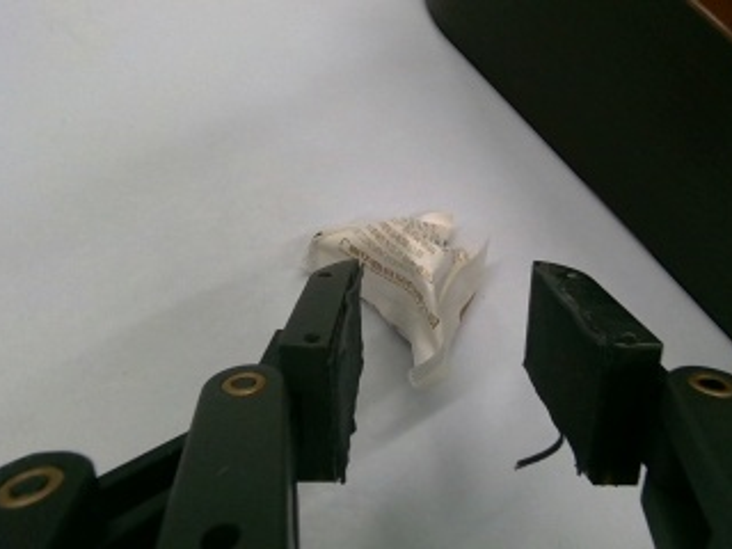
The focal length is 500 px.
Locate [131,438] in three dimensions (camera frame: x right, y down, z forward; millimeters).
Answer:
(-56, 40, 123)

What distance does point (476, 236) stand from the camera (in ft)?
0.474

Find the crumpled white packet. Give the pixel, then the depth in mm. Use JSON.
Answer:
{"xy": [415, 275], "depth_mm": 107}

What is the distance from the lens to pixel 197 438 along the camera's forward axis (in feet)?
0.192

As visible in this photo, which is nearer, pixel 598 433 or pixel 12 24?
pixel 598 433

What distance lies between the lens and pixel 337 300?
3.24 inches

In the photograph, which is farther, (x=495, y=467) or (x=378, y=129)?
(x=378, y=129)

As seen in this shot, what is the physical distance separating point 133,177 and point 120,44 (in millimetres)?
49

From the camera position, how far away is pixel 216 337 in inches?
5.20

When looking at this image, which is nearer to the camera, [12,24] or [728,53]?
[728,53]

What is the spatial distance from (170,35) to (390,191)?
0.292ft

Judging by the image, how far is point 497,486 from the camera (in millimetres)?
122

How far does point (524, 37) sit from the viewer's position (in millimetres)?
137

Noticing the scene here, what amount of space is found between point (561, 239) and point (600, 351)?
0.085 metres

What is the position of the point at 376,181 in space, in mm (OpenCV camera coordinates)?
(3, -28, 149)

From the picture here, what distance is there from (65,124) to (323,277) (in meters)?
0.109

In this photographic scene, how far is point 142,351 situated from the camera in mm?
130

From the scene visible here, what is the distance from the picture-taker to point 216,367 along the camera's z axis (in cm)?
13.0
